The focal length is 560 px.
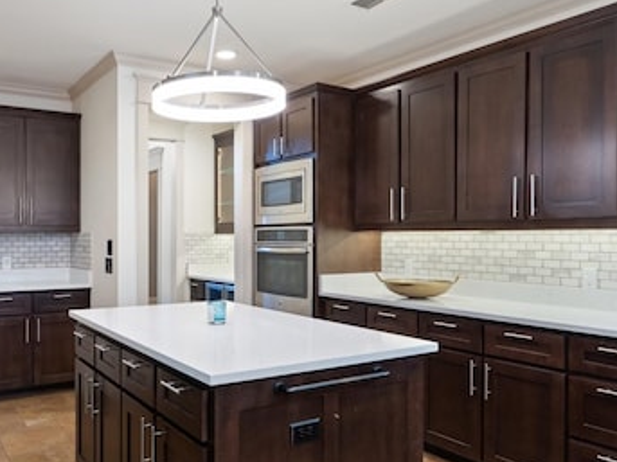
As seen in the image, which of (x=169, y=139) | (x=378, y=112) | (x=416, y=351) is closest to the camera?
(x=416, y=351)

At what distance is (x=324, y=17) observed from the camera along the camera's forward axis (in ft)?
12.0

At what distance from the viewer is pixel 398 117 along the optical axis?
13.6ft

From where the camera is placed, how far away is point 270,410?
5.73 ft

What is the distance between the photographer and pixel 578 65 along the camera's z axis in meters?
3.22

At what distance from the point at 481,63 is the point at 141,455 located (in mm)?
2952

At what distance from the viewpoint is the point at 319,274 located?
13.8 ft

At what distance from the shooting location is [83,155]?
15.8ft

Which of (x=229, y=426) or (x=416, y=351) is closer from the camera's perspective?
(x=229, y=426)

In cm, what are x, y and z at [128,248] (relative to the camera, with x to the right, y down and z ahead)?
(-138, 14, 414)

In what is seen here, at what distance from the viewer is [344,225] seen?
14.4 feet

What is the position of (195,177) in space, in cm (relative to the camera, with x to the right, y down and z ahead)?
(-128, -60, 620)

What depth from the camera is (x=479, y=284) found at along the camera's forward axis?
4055 mm

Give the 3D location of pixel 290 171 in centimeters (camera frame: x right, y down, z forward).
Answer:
(-16, -45, 439)

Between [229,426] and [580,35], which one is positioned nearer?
[229,426]

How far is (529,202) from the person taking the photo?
3.41 meters

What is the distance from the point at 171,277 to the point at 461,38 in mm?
3738

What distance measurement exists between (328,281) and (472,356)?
127 centimetres

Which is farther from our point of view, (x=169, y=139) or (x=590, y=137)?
(x=169, y=139)

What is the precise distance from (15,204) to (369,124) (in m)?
3.03

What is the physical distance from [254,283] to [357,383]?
2.81m

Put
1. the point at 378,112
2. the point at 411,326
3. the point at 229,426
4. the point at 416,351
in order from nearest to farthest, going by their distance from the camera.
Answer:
the point at 229,426
the point at 416,351
the point at 411,326
the point at 378,112

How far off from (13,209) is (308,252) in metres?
2.59
